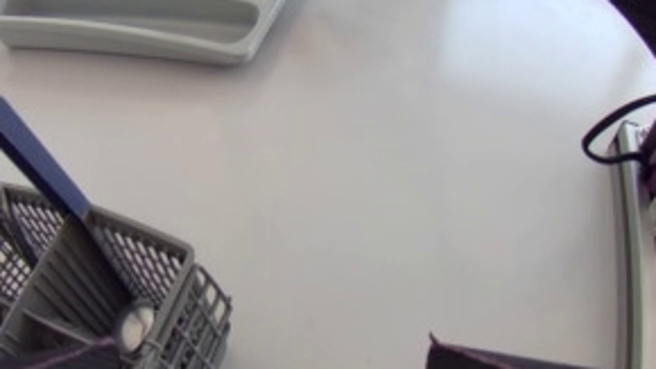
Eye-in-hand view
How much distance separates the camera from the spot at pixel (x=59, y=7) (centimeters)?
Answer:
It's 54.6 centimeters away.
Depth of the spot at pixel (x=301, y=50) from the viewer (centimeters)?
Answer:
I'd say 49.9 centimeters.
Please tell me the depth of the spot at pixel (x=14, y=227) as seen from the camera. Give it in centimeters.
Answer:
The spot at pixel (x=14, y=227) sits about 25.6 centimeters away.
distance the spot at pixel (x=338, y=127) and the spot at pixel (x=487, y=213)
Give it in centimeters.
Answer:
Straight line: 14.3 centimeters.
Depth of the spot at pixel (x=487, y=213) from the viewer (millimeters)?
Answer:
Maybe 381 millimeters.
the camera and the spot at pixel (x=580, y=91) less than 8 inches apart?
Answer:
No.
